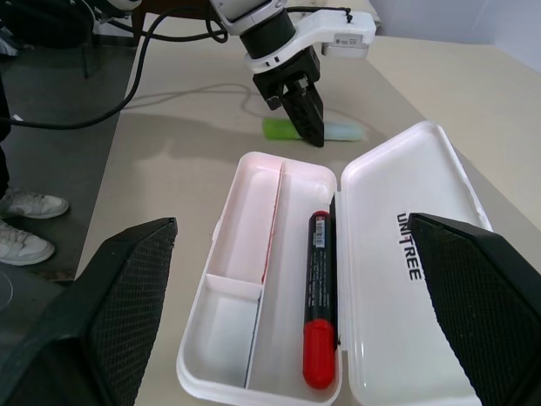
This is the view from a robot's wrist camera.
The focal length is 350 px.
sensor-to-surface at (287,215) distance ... 30.8 cm
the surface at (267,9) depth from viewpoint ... 29.0 cm
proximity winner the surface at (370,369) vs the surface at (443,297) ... the surface at (443,297)
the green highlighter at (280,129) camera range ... 38.0 cm
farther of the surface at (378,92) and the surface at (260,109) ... the surface at (378,92)
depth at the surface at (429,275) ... 9.1 cm
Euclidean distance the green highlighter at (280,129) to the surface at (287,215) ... 11.7 cm
